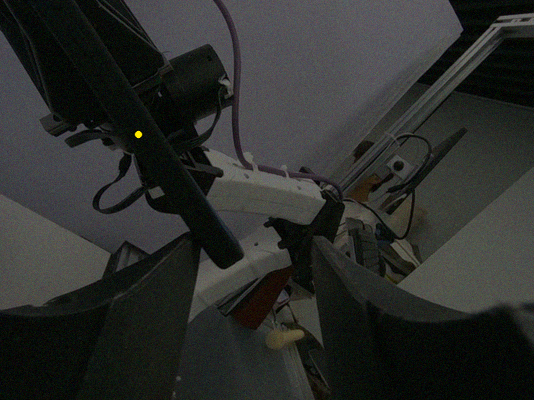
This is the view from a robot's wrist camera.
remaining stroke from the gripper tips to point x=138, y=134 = 0.5 in
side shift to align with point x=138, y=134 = 1.6 in to the left
